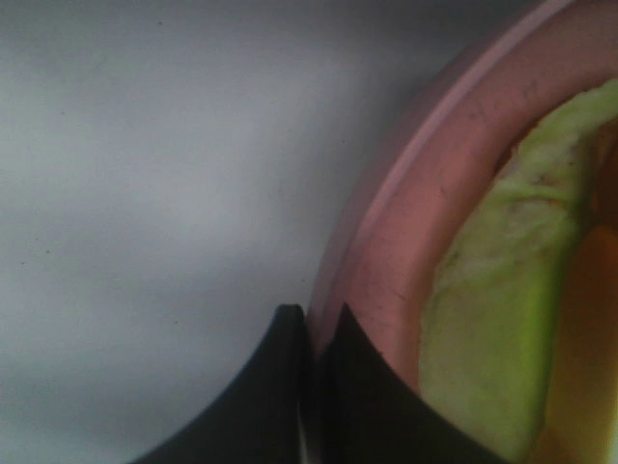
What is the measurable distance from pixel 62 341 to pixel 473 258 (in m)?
0.157

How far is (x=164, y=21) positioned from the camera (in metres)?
0.177

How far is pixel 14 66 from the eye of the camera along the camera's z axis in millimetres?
162

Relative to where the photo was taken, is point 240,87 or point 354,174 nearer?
point 240,87

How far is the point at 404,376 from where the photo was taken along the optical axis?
5.13 inches

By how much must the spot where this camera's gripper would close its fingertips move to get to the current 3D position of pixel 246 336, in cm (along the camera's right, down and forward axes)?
(-2.9, 2.5, 10.0)

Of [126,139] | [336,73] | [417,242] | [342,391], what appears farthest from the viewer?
[336,73]

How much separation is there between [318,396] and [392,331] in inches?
1.30

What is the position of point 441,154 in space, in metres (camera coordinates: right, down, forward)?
(0.032, -0.014, 0.116)

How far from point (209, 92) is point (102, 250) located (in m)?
0.074

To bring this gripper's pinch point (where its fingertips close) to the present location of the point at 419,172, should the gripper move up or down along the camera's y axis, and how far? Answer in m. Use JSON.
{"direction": "up", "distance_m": 0.041}

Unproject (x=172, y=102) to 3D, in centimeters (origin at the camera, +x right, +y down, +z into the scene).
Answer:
(-5.2, -4.2, 18.4)

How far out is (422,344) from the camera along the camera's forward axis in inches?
5.12

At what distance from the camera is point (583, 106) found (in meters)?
0.124

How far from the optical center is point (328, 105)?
208 millimetres

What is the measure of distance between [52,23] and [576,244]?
0.178 metres

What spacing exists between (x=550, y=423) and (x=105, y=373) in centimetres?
16.4

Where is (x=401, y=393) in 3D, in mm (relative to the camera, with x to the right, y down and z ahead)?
(15, 29, 78)

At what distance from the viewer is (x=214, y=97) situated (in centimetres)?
19.0

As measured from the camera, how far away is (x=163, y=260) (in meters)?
0.197

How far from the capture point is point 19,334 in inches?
7.21

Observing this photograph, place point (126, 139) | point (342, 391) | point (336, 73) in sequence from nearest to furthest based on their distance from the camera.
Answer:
point (342, 391) → point (126, 139) → point (336, 73)

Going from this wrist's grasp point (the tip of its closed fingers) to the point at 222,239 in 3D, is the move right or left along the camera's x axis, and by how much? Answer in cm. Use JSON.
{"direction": "left", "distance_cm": 3.7}

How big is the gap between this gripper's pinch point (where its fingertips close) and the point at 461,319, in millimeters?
42

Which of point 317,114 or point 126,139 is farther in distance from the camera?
point 317,114

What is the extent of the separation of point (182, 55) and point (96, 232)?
7.4 centimetres

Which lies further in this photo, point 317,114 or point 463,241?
point 317,114
